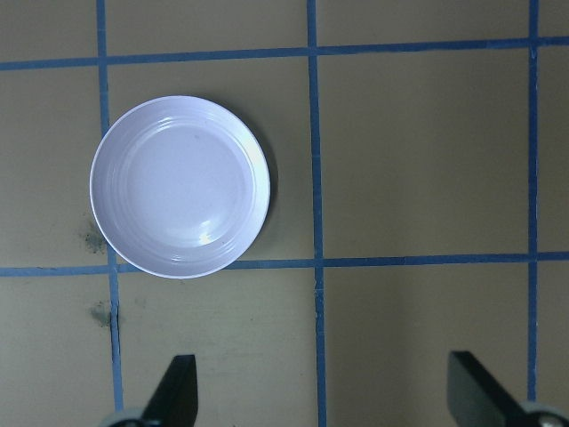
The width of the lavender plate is 20.1 centimetres.
